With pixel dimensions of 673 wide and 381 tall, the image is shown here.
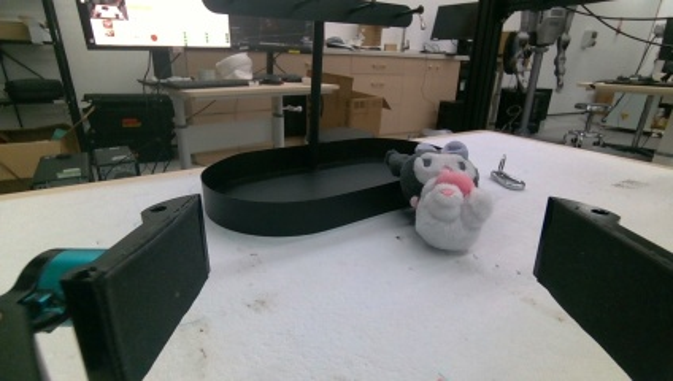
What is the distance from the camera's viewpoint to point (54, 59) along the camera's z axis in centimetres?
240.5

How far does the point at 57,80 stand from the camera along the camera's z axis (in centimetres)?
231.6

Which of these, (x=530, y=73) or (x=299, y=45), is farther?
(x=530, y=73)

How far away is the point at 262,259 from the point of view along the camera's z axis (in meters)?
0.244

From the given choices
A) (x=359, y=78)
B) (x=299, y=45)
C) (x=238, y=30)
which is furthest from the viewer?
(x=359, y=78)

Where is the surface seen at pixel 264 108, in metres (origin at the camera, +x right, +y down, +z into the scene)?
(-0.526, -0.594, 2.498)

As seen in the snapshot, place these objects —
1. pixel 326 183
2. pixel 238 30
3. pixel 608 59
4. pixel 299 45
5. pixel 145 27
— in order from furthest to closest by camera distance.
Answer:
pixel 608 59
pixel 299 45
pixel 238 30
pixel 145 27
pixel 326 183

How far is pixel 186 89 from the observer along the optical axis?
1.371 metres

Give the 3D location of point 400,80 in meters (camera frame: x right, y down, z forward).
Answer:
(0.576, -0.997, 3.107)

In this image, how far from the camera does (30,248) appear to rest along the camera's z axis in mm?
247

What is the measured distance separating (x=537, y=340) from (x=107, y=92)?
3.165 m

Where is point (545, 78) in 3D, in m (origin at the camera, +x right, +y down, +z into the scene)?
(2.340, -1.260, 3.842)

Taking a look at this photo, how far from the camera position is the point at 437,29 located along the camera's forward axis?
11.087 feet

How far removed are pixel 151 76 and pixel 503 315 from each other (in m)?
1.923

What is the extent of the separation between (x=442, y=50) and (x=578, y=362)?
3704mm

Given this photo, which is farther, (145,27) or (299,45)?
(299,45)

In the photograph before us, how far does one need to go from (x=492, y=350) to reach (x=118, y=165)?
65.58 inches

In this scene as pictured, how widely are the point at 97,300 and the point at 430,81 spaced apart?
11.598 feet

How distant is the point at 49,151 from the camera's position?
1925 mm

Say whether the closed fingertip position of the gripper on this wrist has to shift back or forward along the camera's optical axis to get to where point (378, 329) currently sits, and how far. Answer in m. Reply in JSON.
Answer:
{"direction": "forward", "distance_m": 0.071}

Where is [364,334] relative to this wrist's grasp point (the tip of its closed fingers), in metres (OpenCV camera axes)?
(0.005, 0.068, 0.067)

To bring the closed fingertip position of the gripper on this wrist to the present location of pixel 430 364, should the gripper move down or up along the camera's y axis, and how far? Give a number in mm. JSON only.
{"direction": "down", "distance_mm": 76}

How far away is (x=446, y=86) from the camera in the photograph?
341.1 cm

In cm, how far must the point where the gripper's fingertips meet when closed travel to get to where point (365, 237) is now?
17.0

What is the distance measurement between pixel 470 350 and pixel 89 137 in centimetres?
286.8

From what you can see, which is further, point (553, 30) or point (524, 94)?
point (524, 94)

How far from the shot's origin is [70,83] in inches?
91.09
